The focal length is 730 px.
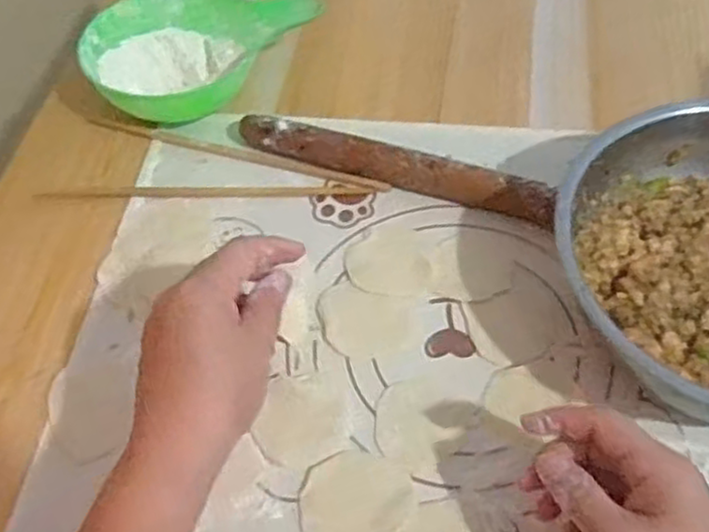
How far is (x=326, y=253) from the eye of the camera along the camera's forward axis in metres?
0.533

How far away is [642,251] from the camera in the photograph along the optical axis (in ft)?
1.623

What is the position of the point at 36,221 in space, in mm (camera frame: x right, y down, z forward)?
(-248, -35, 566)

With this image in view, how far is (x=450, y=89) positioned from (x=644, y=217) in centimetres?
21.1

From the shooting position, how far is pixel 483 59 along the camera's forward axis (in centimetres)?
65.2

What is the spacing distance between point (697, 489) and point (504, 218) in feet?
0.811

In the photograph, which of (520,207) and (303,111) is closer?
(520,207)

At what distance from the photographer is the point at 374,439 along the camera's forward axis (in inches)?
17.92

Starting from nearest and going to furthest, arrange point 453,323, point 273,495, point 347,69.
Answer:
point 273,495
point 453,323
point 347,69

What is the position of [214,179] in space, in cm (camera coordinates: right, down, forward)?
(-11.2, -6.9, 58.2)

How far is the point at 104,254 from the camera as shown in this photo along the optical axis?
21.79 inches

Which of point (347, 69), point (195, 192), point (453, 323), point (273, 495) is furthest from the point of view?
point (347, 69)

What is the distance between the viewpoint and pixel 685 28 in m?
0.663

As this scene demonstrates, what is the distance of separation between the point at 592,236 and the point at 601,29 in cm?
26.0

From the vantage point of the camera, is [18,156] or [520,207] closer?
[520,207]

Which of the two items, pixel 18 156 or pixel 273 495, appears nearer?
pixel 273 495

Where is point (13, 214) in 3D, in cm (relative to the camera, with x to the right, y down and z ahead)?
(-26.6, -4.1, 56.7)

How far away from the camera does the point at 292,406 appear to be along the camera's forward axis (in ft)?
1.537

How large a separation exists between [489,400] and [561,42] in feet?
1.180

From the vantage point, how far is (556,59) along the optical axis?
647 mm

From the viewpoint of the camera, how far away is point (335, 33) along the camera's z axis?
2.158 ft

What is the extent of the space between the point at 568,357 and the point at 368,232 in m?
0.169

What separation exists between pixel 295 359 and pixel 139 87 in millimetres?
307
